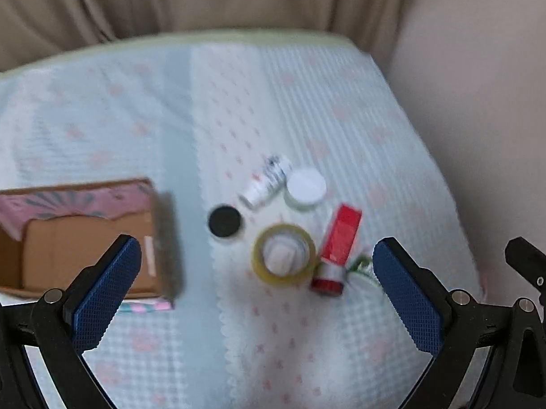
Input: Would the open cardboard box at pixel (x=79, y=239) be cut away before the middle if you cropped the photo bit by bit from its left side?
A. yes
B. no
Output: A.
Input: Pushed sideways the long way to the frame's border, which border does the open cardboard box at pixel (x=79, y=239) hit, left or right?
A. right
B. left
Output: A.
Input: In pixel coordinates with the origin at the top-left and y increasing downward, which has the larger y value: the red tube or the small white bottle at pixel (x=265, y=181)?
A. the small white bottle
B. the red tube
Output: B.
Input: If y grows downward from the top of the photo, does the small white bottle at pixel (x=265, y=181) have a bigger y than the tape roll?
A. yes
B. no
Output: B.
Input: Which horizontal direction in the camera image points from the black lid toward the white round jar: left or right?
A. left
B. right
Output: B.
